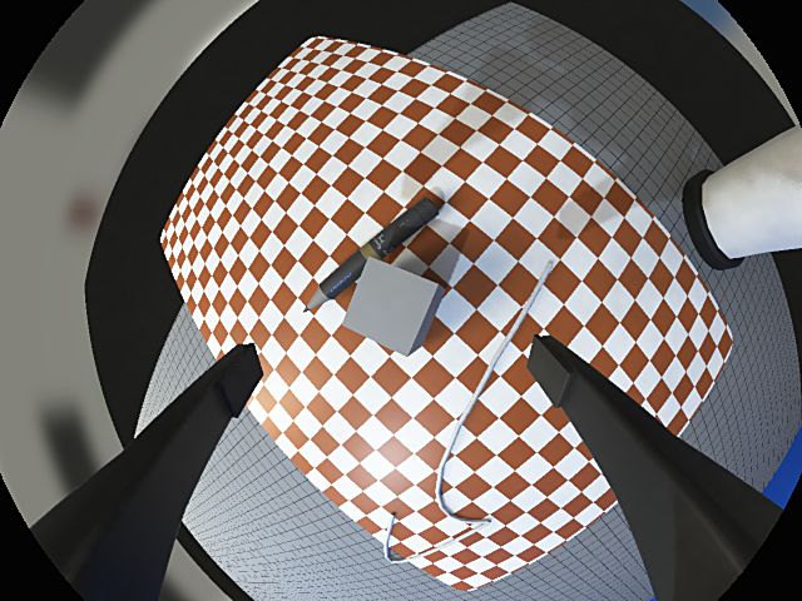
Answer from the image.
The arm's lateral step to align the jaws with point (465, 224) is two inches right.
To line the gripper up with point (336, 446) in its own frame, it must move five inches down.
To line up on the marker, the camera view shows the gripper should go up.
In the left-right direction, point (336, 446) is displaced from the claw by two inches left.
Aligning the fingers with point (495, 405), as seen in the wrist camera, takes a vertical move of three inches down.
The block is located two inches from the end effector's fingertips.
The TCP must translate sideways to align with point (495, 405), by three inches right.
